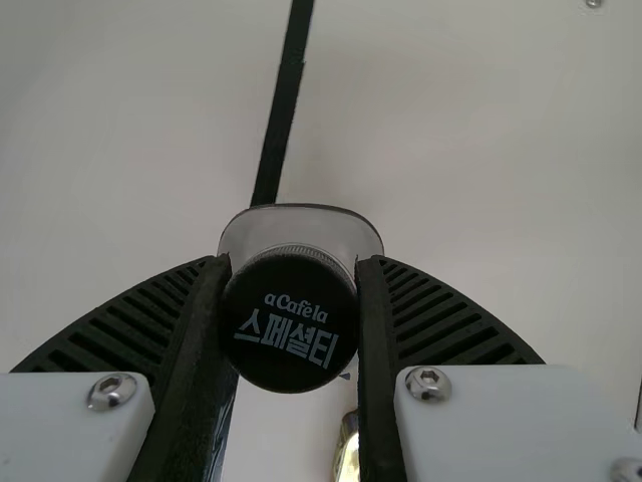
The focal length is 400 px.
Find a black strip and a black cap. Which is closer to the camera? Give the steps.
Black strip: pixel (293, 57), depth: about 31.3 cm
Black cap: pixel (291, 311), depth: about 9.8 cm
Comparison: 9.8 < 31.3
Closer to the camera: black cap
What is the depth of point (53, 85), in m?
0.315
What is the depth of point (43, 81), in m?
0.315
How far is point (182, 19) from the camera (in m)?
0.316
